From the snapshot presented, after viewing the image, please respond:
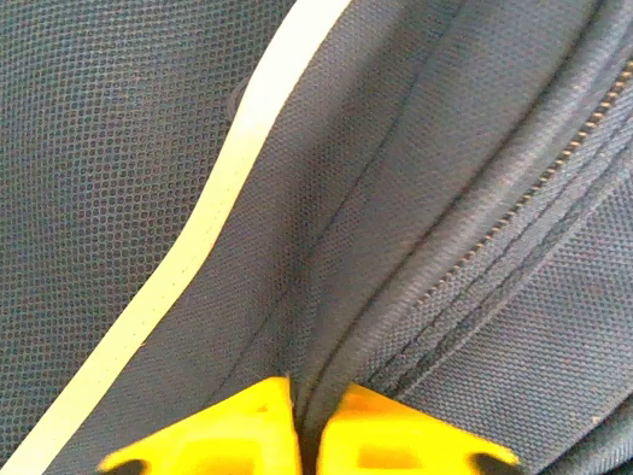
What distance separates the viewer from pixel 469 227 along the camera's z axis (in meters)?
0.073

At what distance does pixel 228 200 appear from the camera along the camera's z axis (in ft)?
0.383

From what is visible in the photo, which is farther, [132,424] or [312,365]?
[132,424]

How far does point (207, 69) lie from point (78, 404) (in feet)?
0.308

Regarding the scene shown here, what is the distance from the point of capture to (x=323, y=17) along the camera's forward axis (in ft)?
0.353

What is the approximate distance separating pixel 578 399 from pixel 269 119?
0.293 feet

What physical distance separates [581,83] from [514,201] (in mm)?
20

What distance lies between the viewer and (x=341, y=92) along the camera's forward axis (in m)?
0.108

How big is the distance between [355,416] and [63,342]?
3.41 inches

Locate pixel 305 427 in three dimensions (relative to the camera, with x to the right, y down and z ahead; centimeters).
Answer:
(-0.2, 3.1, 7.8)

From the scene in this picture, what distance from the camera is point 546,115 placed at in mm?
70

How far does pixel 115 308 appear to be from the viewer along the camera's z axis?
120 mm

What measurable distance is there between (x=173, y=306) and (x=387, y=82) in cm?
7.5

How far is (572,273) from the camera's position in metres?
0.094

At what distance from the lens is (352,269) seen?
0.081m

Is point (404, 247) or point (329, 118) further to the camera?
point (329, 118)

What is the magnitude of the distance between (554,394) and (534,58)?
0.218 ft

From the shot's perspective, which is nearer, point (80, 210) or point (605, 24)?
point (605, 24)

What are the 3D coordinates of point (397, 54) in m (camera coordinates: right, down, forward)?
(0.018, -0.040, 0.102)

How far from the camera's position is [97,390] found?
0.120 metres

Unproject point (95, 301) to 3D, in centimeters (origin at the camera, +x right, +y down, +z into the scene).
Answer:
(-5.7, 1.7, 12.1)
